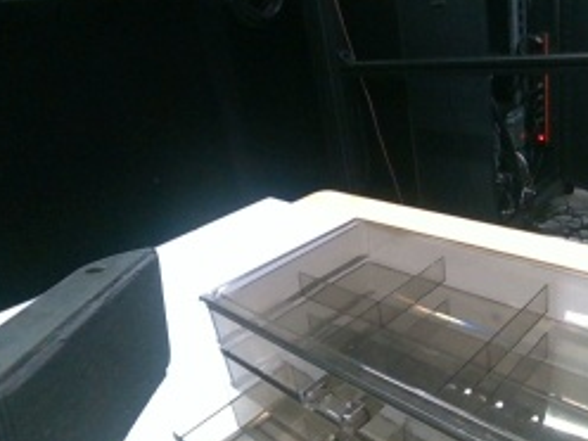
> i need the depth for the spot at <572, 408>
Approx. 0.205 m.
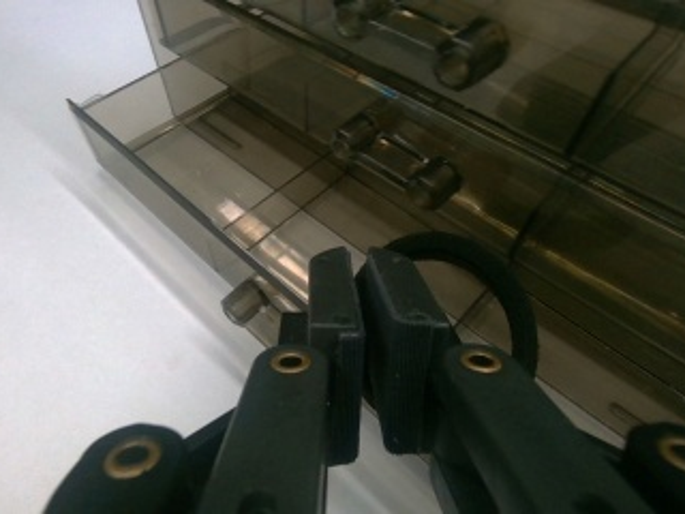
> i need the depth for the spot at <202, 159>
Approx. 0.188 m.
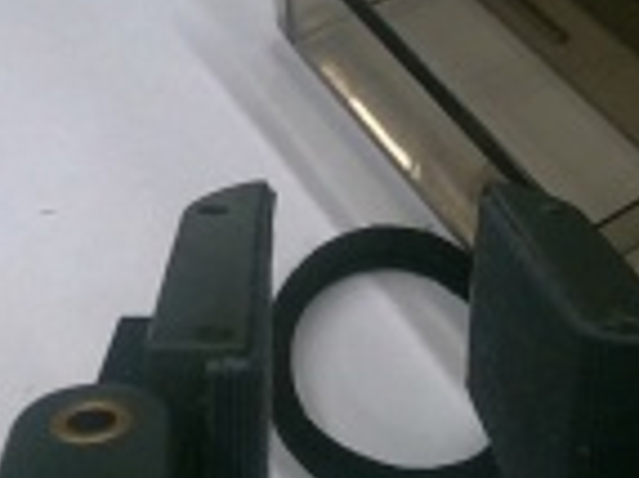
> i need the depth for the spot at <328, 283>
Approx. 0.166 m.
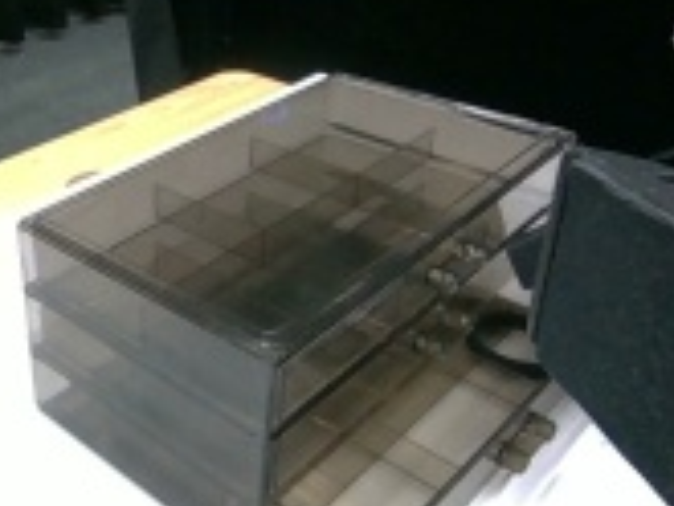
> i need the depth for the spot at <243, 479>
Approx. 0.321 m.
